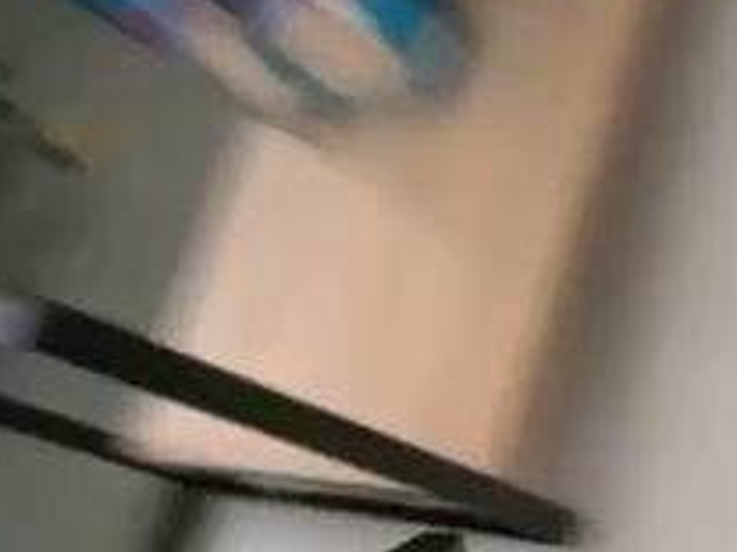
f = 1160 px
I'm wondering how far the spot at pixel 1,58 is from the shelf at pixel 418,261. Tell me briefly. roughly 3666 mm
Camera-to-shelf at pixel 418,261 range? Answer in a sentence. I'd estimate 384 mm.
Of the spot at pixel 119,439 and the spot at pixel 97,51, which sits deeper in the scene? Answer in a sentence. It would be the spot at pixel 97,51.
From the camera, how far is the spot at pixel 596,176? Answer in a sentence. It's about 346 mm away.
I'd like to know the distance between the spot at pixel 596,176 and the spot at pixel 158,276. Tell me briefly. 2280 mm
